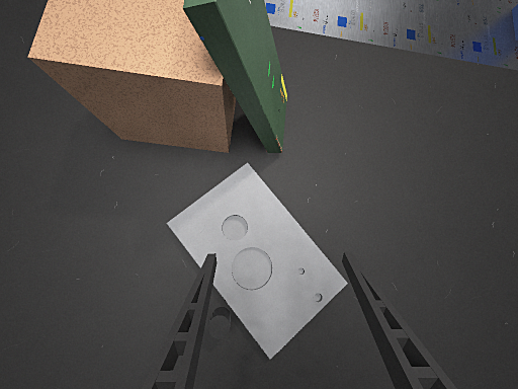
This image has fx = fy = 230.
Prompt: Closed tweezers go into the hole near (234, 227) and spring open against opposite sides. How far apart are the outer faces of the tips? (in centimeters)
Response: 2.3 cm

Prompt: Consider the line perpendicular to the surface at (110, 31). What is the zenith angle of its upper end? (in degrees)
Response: 0 deg

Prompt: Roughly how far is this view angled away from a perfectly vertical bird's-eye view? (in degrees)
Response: 12 deg

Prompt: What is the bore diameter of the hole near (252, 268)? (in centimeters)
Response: 3.6 cm

